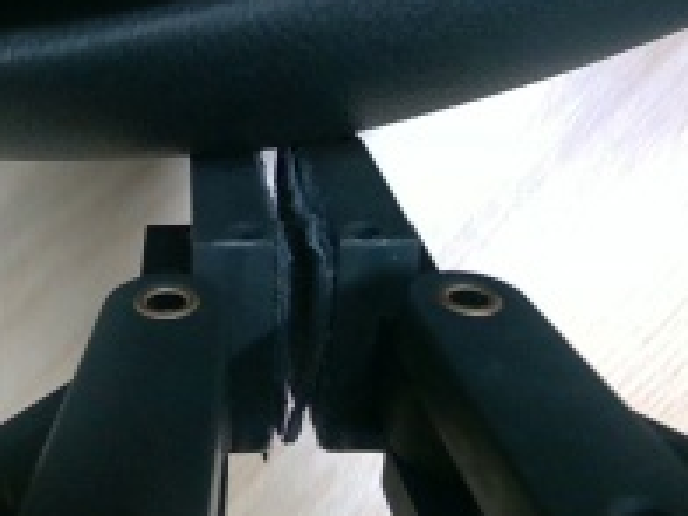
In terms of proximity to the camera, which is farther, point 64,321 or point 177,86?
point 64,321

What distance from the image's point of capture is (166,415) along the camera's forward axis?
6.0cm

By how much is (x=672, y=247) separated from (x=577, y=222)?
22 mm

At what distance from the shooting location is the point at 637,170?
0.537 feet

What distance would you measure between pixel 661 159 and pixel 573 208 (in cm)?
2.2

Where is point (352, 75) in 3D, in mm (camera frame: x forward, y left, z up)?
(76, -1, 18)

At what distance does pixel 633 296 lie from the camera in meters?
0.165

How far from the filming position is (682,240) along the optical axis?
0.168 m

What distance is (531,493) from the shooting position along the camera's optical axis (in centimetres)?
5.7

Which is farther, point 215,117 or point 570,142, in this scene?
point 570,142

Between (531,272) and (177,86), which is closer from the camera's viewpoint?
(177,86)

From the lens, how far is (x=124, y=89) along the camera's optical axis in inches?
2.87

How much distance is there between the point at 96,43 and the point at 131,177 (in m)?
0.065

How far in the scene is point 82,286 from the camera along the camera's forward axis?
0.132m

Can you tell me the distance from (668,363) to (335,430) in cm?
10.2

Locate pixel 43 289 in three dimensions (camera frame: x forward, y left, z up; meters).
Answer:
(0.130, 0.053, -0.006)

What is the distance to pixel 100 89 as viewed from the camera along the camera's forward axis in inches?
2.85

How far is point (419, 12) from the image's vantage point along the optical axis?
0.236 ft

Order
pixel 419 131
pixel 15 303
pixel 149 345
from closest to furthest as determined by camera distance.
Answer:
pixel 149 345 → pixel 15 303 → pixel 419 131

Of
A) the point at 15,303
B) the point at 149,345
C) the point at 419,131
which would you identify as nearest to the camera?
the point at 149,345

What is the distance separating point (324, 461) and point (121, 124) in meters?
0.090

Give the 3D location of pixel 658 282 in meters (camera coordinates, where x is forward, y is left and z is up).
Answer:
(0.166, -0.062, -0.004)
